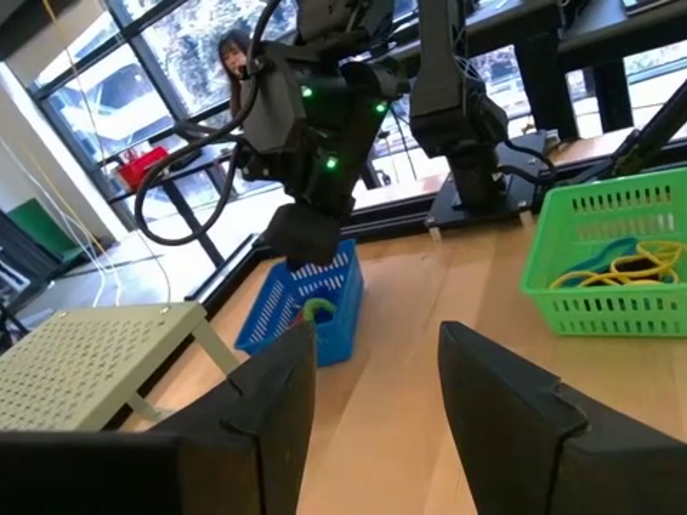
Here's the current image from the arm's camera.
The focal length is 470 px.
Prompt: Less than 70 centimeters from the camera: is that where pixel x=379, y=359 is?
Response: yep

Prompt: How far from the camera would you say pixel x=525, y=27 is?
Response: 80.9 centimeters

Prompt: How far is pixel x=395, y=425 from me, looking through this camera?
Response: 35.8 centimeters

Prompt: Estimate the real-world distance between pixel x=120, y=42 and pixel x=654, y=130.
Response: 389.8 centimeters

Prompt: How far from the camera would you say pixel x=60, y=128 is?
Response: 389.3 centimeters

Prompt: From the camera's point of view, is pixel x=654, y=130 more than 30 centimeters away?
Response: yep

